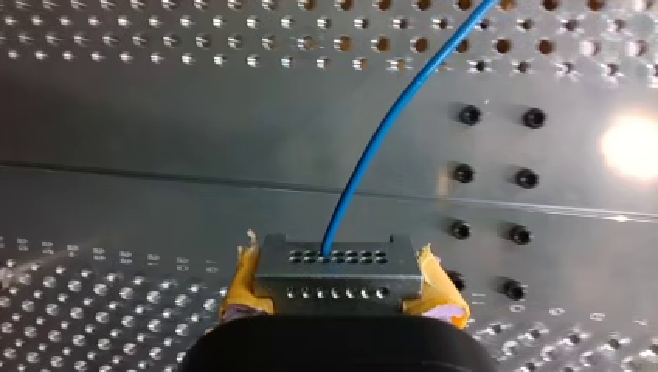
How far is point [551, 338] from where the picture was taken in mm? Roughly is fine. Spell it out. Two hundred fifty-four millimetres
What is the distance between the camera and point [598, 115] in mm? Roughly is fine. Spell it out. Two hundred twenty-eight millimetres
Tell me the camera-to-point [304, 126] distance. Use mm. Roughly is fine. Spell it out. Two hundred sixty-two millimetres
